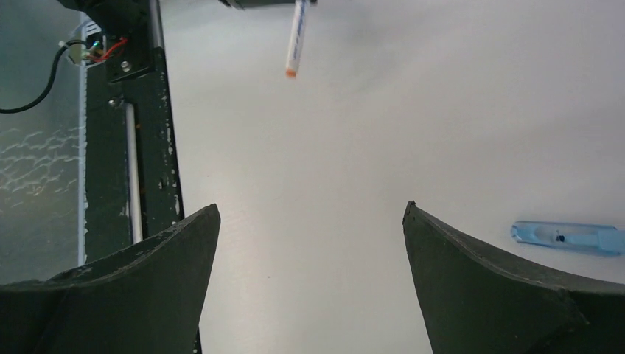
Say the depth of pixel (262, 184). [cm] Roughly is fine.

36 centimetres.

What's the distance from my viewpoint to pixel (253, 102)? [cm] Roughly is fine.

40 centimetres.

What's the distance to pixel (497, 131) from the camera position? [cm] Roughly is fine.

33 centimetres.

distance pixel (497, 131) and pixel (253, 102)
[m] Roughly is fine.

0.28 metres.

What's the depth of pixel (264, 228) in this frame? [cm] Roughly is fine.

34 centimetres.

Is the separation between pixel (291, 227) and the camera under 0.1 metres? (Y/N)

N.

